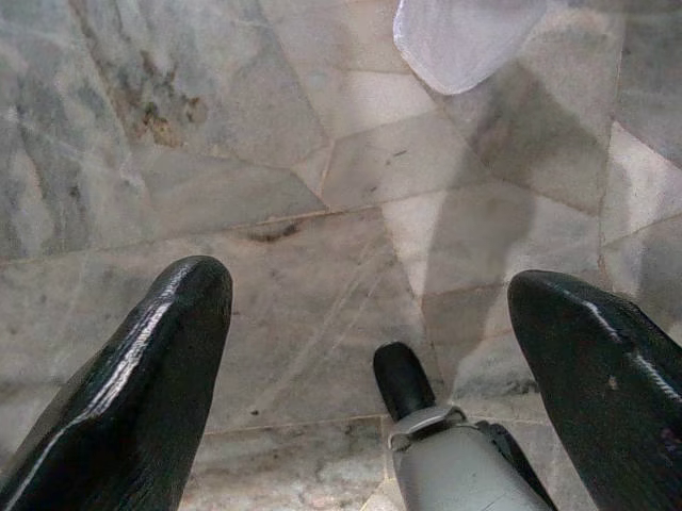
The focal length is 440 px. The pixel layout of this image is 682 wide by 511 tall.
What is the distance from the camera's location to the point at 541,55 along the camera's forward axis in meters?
0.691

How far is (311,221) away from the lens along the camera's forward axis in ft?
2.282

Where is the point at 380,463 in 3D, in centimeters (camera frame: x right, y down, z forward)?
(5.4, 31.0, 64.1)

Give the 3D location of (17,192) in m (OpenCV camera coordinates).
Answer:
(-0.580, -0.112, 0.765)

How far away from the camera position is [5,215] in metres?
0.763

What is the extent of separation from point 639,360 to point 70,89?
944 millimetres

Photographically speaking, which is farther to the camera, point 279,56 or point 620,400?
point 279,56

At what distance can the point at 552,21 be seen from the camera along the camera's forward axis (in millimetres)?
697

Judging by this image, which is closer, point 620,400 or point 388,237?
point 620,400

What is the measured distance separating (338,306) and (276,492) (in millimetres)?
296

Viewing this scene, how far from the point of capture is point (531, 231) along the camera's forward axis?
0.663m

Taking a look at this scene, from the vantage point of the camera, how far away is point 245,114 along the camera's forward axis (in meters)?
0.729

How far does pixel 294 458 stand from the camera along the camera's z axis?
0.656 metres

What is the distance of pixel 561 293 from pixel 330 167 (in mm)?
638

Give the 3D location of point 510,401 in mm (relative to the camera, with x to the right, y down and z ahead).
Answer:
(244, 216, 633)

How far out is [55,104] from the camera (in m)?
0.775

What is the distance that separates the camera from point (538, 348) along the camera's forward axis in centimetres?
9.0

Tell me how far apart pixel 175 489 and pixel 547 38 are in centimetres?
81.5

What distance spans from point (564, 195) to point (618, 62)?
0.235 meters

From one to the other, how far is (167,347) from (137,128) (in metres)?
0.795
